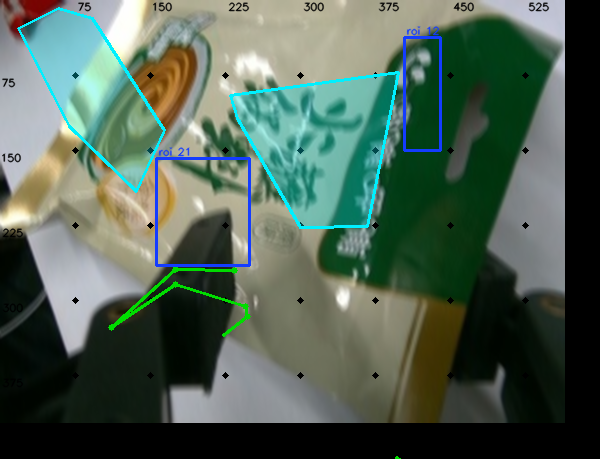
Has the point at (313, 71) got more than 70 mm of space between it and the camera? Yes.
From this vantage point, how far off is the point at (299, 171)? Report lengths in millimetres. About 123 mm.
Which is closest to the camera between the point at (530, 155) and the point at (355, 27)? The point at (530, 155).
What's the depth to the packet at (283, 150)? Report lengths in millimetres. About 129 mm.
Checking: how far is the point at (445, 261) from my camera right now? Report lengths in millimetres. About 79 mm.
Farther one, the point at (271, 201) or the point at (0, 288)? The point at (0, 288).
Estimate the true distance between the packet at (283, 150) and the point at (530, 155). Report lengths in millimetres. About 73 mm.
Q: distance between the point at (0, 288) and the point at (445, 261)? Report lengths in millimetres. About 327 mm.
